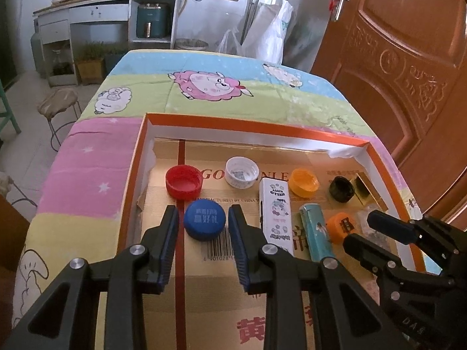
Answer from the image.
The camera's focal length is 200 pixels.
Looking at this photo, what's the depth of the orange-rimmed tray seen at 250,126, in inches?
8.0 inches

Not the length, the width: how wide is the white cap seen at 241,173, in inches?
1.2 inches

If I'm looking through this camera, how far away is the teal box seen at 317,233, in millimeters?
140 millimeters

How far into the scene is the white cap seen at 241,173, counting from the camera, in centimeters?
17.9 centimeters

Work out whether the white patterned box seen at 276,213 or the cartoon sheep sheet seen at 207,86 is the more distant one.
the cartoon sheep sheet

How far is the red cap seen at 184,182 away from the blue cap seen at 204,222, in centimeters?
4.1 centimeters

